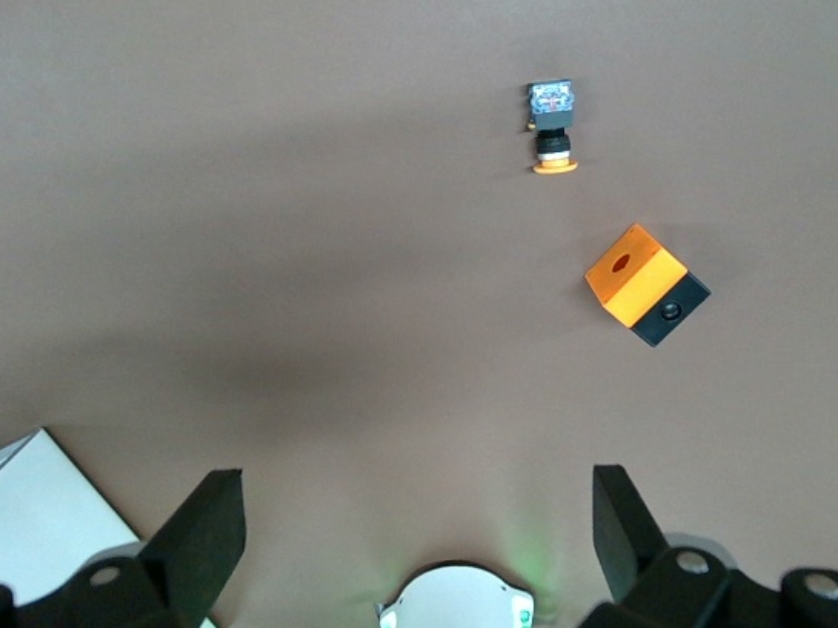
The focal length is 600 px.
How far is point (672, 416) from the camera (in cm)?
65.0
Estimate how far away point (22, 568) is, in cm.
54.0
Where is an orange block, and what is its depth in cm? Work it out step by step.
Pixel: (635, 273)
Opposite edges: (602, 306), (662, 246)
Size in the image = sqrt((662 - 602)^2 + (306 - 246)^2) = 85 px
Physical size ≈ 7.2 cm
Distance from the camera = focal length * physical size / size in the image = 600 * 7.2 / 85 = 50.8 cm
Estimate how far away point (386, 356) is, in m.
0.613
